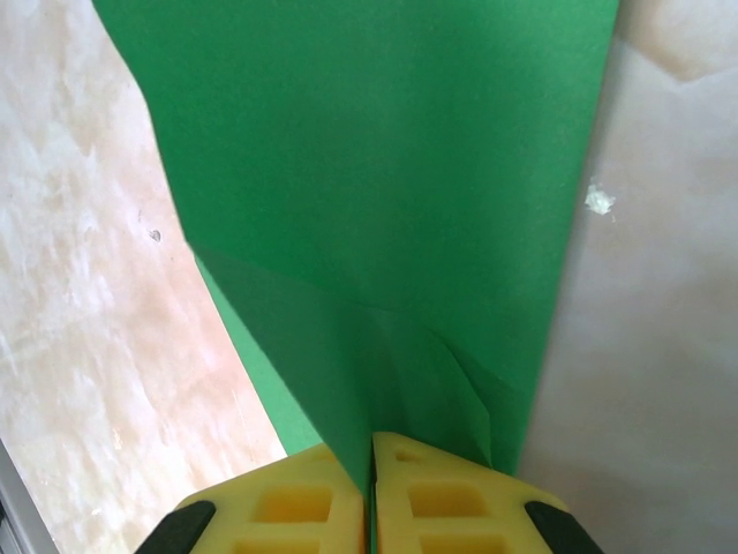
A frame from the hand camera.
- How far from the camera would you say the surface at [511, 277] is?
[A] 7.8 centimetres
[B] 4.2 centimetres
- [A]
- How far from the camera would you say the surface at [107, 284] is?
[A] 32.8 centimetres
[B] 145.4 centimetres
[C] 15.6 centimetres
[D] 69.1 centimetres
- [C]
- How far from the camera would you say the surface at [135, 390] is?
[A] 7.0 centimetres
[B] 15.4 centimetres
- [B]
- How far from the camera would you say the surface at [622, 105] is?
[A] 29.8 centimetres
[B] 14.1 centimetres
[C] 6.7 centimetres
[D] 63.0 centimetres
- [C]
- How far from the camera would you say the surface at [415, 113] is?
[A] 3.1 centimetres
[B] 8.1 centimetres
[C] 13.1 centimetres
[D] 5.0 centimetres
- [B]
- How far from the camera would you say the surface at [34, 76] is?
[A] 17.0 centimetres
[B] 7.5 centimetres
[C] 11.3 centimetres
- [A]
